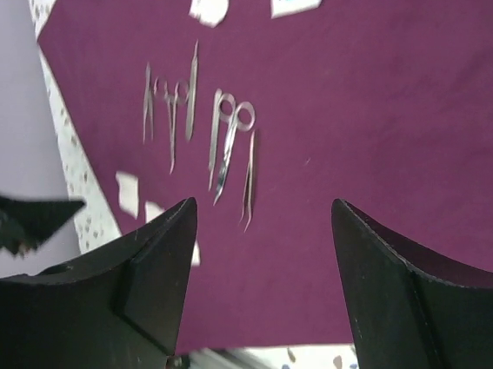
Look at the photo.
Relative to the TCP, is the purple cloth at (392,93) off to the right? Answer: yes
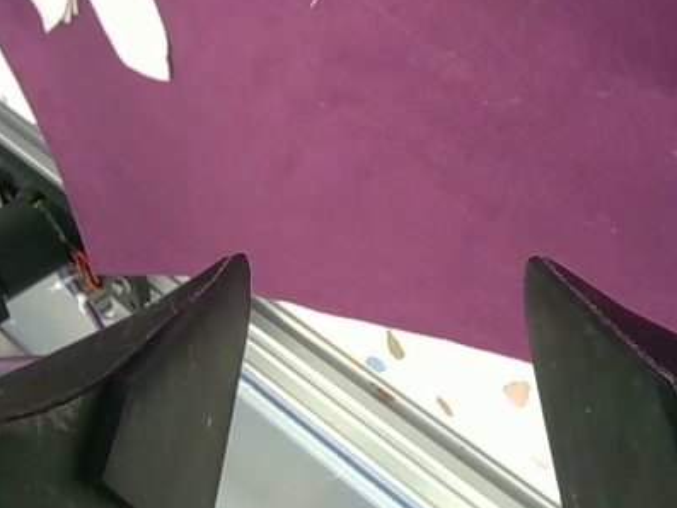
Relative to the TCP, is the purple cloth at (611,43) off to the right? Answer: yes
